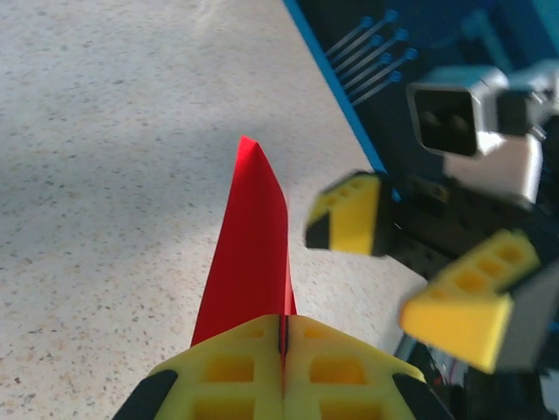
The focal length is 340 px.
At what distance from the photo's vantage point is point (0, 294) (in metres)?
0.20

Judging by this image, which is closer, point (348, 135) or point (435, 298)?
point (435, 298)

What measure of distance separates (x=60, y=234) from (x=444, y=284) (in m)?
0.24

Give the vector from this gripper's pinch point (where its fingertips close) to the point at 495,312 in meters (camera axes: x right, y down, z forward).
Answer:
(0.082, 0.005, 0.036)

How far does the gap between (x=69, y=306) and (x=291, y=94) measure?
1.321 feet

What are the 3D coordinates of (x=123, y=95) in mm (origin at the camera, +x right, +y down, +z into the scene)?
(-141, -102, 305)

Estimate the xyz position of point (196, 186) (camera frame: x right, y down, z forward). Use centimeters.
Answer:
(-7.9, -2.2, 32.6)

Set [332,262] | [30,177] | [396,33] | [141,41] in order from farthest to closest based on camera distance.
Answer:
[396,33]
[332,262]
[141,41]
[30,177]

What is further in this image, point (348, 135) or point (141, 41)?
point (348, 135)

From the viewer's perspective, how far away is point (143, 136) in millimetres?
304

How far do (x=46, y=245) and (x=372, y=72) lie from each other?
0.60 m

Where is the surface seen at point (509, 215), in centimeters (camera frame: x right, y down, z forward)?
(11.9, 0.3, 17.5)

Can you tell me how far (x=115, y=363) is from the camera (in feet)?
0.74

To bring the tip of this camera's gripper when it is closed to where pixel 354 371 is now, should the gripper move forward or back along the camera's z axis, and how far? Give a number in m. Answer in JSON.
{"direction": "back", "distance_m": 0.024}

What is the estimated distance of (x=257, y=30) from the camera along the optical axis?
1.663 ft

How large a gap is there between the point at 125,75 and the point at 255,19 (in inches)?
11.15

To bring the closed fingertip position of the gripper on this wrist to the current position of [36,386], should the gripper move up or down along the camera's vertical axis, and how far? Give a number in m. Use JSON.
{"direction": "down", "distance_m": 0.068}

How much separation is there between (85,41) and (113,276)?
0.21 m

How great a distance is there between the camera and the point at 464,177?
0.21 meters

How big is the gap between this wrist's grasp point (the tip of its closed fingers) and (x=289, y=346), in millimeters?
22

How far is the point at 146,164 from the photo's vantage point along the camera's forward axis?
296 millimetres

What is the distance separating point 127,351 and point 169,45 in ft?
1.00

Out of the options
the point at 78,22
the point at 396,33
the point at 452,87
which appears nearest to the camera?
the point at 452,87

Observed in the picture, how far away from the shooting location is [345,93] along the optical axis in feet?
2.21

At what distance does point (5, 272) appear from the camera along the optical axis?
0.20 metres

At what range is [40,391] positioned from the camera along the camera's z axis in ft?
0.64

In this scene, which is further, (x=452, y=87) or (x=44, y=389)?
(x=44, y=389)
